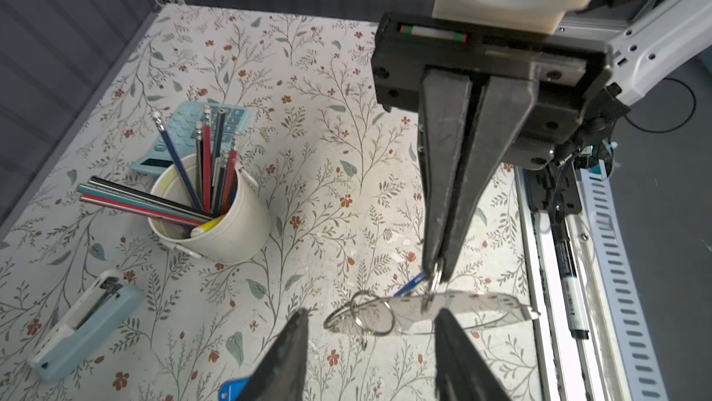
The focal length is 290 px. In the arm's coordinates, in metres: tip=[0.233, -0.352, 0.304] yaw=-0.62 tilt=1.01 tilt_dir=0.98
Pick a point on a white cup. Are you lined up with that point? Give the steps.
White cup: pixel (235, 239)
Spot straight below the gripper: (376, 342)
Gap right in the image ≈ -0.156 m
Gap up in the image ≈ 0.094 m
Image right, in the arm's axes = (cos(yaw), sin(yaw)) = (cos(-0.62), sin(-0.62)) = (0.814, -0.581)
Image up, in the arm's axes = (-sin(yaw), cos(yaw)) = (0.581, 0.814)
Move = gap right × image right + gap up × image up = -0.156 × (0.814, -0.581) + 0.094 × (0.581, 0.814) = (-0.072, 0.167) m
New position = tip + move = (0.233, -0.352) + (-0.072, 0.167) = (0.161, -0.185) m
Length of the move = √((-0.072)² + 0.167²) = 0.182 m
Lined up (within 0.02 m)? 0.182 ≥ 0.02, so no
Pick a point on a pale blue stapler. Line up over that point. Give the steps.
Pale blue stapler: pixel (111, 299)
Spot straight below the gripper: (376, 342)
Gap right in the image ≈ -0.306 m
Gap up in the image ≈ 0.041 m
Image right, in the arm's axes = (cos(yaw), sin(yaw)) = (cos(-0.62), sin(-0.62)) = (0.814, -0.581)
Image up, in the arm's axes = (-sin(yaw), cos(yaw)) = (0.581, 0.814)
Move = gap right × image right + gap up × image up = -0.306 × (0.814, -0.581) + 0.041 × (0.581, 0.814) = (-0.225, 0.211) m
New position = tip + move = (0.233, -0.352) + (-0.225, 0.211) = (0.008, -0.141) m
Length of the move = √((-0.225)² + 0.211²) = 0.308 m
Lined up before the move (within 0.02 m)? 0.308 ≥ 0.02, so no
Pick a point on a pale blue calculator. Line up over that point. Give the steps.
Pale blue calculator: pixel (154, 162)
Spot straight below the gripper: (376, 342)
Gap right in the image ≈ -0.308 m
Gap up in the image ≈ 0.204 m
Image right, in the arm's axes = (cos(yaw), sin(yaw)) = (cos(-0.62), sin(-0.62)) = (0.814, -0.581)
Image up, in the arm's axes = (-sin(yaw), cos(yaw)) = (0.581, 0.814)
Move = gap right × image right + gap up × image up = -0.308 × (0.814, -0.581) + 0.204 × (0.581, 0.814) = (-0.132, 0.345) m
New position = tip + move = (0.233, -0.352) + (-0.132, 0.345) = (0.101, -0.007) m
Length of the move = √((-0.132)² + 0.345²) = 0.369 m
Lined up before the move (within 0.02 m)? 0.369 ≥ 0.02, so no
